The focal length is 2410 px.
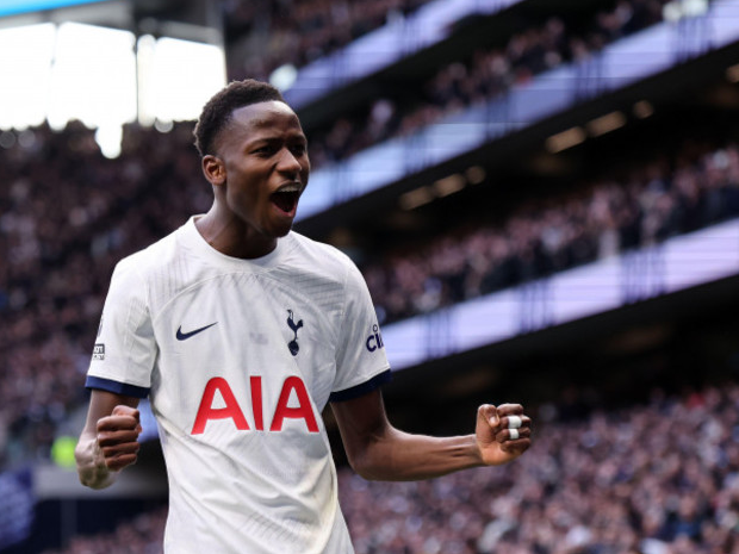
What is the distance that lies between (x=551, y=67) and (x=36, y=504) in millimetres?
15546

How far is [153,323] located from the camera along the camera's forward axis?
6.67 meters

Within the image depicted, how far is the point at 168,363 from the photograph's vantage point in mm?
6701

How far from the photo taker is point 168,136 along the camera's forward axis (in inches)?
2647

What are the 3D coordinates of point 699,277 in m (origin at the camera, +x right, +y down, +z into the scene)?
(4.69, 0.00, 34.32)

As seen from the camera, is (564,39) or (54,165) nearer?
(564,39)

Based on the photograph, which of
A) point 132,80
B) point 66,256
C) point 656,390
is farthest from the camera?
point 132,80

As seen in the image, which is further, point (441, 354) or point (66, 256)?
point (66, 256)

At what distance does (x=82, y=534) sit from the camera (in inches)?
2059

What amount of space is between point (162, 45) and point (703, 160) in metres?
42.8

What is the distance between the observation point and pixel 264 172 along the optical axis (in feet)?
21.4

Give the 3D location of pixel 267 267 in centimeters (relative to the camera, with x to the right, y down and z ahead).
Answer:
(-29, -3, 693)

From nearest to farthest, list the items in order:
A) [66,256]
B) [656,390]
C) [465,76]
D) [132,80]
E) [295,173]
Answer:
[295,173], [656,390], [465,76], [66,256], [132,80]

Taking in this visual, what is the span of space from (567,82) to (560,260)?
15.8 feet

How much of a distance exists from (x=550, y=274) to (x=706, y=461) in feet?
39.5

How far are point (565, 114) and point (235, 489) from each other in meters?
35.3

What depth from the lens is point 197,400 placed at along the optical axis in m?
6.66

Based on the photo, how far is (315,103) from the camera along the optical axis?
189 ft

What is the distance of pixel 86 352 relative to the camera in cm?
5330

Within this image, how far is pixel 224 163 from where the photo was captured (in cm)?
668

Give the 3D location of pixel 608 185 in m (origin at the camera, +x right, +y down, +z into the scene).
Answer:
(4.18, -1.61, 42.16)

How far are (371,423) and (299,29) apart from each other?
5474 cm
